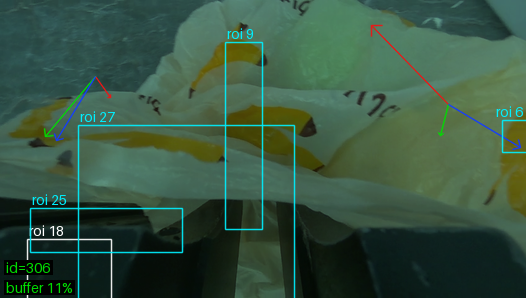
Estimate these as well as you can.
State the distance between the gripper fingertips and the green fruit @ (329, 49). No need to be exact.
0.08 m.
